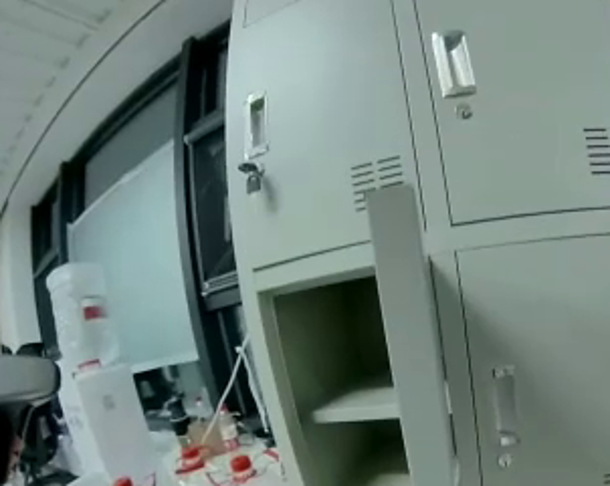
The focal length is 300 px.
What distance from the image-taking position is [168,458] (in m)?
1.31

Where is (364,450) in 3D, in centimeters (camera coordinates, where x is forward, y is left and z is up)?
(57.0, -10.3, -45.2)

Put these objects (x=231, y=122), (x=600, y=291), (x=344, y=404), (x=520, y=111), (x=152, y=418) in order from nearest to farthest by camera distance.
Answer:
(x=600, y=291) → (x=520, y=111) → (x=344, y=404) → (x=231, y=122) → (x=152, y=418)

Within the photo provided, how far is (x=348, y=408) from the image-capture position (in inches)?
17.69

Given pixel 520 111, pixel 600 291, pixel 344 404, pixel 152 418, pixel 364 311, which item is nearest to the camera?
pixel 600 291

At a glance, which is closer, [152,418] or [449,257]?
[449,257]

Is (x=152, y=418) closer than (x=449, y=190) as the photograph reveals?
No

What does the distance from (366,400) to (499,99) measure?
0.49m

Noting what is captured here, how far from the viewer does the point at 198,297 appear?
5.062ft

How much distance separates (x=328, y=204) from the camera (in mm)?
430

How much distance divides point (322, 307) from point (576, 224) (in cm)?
46.5

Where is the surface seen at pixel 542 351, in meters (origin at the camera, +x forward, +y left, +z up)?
(0.261, -0.265, -0.111)

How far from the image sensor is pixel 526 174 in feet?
1.00

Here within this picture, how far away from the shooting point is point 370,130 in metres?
0.41

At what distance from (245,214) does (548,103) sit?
434 millimetres

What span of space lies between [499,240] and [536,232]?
44mm

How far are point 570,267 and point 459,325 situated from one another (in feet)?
0.50

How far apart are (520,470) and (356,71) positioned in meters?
0.60

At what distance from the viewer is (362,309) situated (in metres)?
0.74

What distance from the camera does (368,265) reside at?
1.274 feet

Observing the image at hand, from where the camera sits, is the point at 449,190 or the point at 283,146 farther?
the point at 283,146

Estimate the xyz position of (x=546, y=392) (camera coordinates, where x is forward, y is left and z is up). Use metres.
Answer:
(0.248, -0.274, -0.162)

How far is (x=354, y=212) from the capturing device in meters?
0.41
